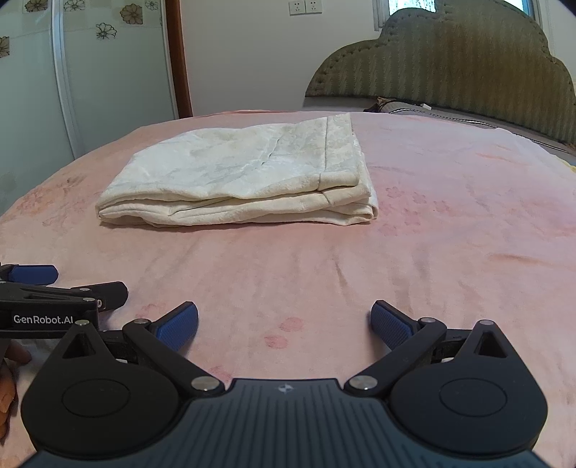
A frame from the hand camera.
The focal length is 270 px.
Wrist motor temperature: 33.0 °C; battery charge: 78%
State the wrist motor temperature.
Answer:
33.0 °C
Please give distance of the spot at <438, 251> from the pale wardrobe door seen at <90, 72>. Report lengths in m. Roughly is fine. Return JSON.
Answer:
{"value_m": 1.28}
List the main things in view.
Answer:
A folded cream cloth item, a bed with a pink spread, a padded headboard, pale panels with flowers, a wall socket, part of a window and a black gripper with blue pads.
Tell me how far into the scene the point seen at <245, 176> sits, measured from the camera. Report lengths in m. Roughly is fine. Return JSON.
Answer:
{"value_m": 0.24}
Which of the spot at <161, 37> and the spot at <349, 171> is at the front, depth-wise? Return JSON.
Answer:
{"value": "spot at <349, 171>"}
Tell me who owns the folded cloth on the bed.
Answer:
Can't tell from the photo.
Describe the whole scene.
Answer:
A folded cream-coloured cloth item lies on a bed covered with a pink patterned spread. Behind it are a curved padded headboard, a pale wall and part of a window, with pale panels decorated with flowers on the left. Black gripper parts with blue pads fill the bottom of the view.
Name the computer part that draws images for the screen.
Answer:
The graphics card (GPU).
